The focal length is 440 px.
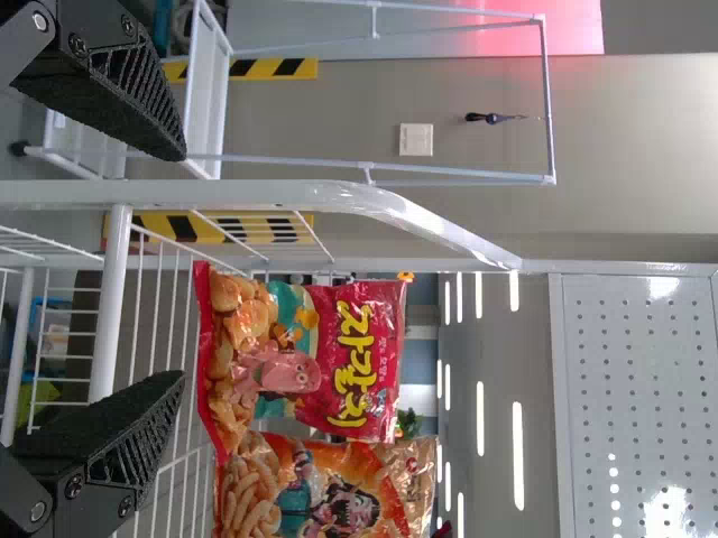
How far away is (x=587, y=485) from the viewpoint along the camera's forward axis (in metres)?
0.453

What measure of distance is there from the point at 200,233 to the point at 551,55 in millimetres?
1402

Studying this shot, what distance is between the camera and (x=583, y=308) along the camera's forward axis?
47.4 cm

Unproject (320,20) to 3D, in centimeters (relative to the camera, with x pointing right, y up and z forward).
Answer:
(-14.6, 94.2, 168.6)

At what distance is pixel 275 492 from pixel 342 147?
4.421ft

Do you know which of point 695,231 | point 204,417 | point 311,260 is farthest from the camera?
point 695,231

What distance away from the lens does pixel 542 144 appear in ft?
5.013

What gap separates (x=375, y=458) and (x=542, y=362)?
221 millimetres

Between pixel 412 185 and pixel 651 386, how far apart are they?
3.606 ft

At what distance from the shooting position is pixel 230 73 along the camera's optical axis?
167.8 centimetres

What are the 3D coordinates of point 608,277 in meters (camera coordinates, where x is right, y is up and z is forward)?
(0.272, -0.014, 0.476)

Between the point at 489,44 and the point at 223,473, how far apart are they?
1.646m

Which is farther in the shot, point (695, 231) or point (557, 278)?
point (695, 231)

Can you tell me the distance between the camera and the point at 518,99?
1.555 meters

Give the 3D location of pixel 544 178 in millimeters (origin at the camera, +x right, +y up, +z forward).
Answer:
(539, 249, 1270)

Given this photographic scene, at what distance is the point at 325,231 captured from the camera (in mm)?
1541

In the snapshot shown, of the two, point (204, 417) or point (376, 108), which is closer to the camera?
point (204, 417)

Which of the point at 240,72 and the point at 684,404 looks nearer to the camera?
the point at 684,404

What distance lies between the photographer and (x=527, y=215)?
1511 mm

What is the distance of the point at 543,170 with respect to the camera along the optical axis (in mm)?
1513

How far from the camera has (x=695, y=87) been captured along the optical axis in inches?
59.23

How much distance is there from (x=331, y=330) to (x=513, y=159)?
1.321 m

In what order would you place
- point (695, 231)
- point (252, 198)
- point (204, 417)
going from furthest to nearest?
point (695, 231), point (204, 417), point (252, 198)
